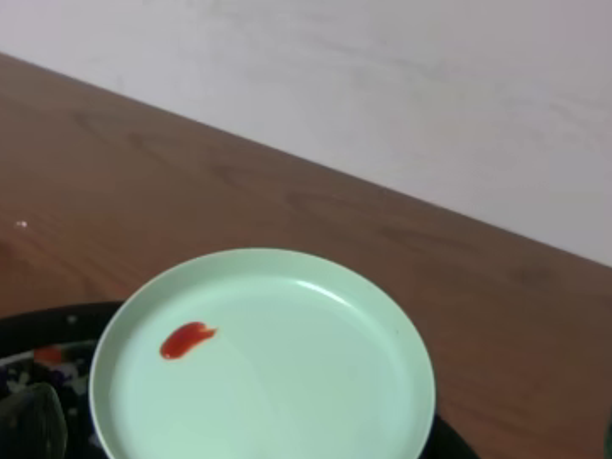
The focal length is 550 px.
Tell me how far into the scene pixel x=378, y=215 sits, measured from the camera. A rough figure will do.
58cm or so.
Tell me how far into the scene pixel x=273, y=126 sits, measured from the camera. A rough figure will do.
65cm or so.
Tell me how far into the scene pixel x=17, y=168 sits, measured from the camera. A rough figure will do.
52cm or so.
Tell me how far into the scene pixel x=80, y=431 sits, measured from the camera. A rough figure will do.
28cm or so.
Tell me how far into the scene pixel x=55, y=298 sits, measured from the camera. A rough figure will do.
38cm or so.
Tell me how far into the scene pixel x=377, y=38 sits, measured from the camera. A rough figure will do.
57cm or so.
